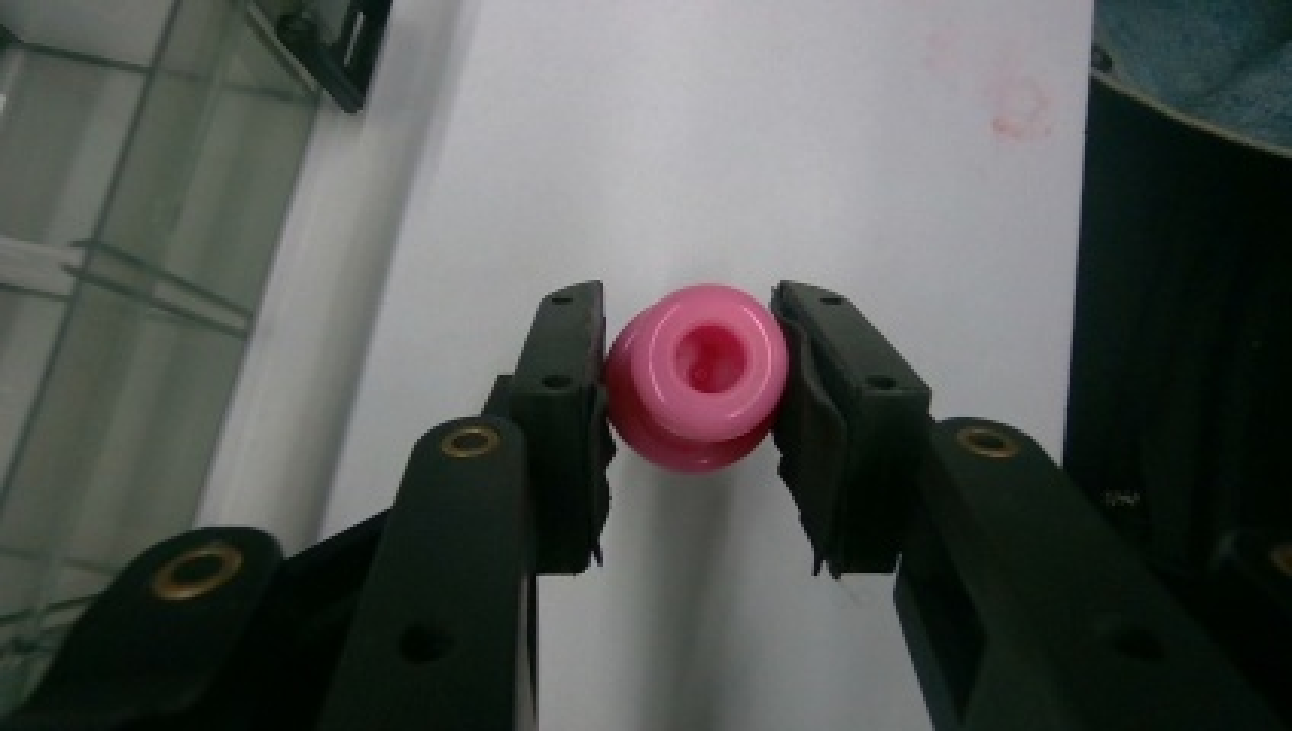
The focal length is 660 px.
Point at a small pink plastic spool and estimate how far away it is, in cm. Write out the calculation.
Position in the image: (696, 367)
Edges: (631, 445), (765, 311)
Size in the image = sqrt((765 - 631)**2 + (445 - 311)**2) = 190 px
Physical size ~ 2.6 cm
Distance from the camera = focal length * physical size / size in the image = 660 * 2.6 / 190 = 9.0 cm
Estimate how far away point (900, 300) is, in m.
0.13
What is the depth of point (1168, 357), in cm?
18.3
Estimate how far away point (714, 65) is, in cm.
13.9
